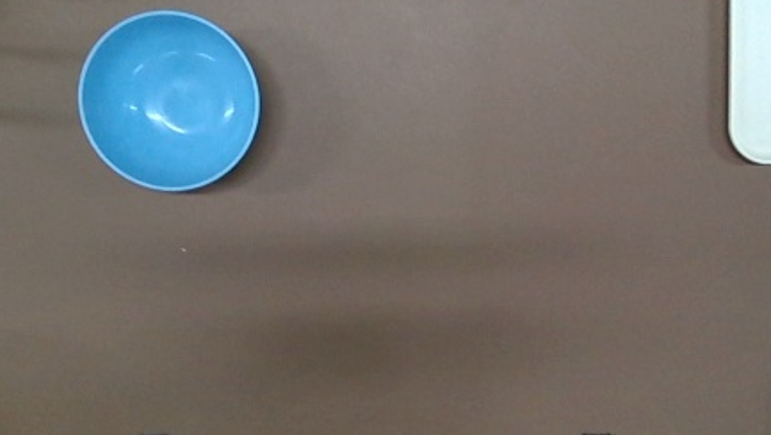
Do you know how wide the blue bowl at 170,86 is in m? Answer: Something like 0.134 metres.
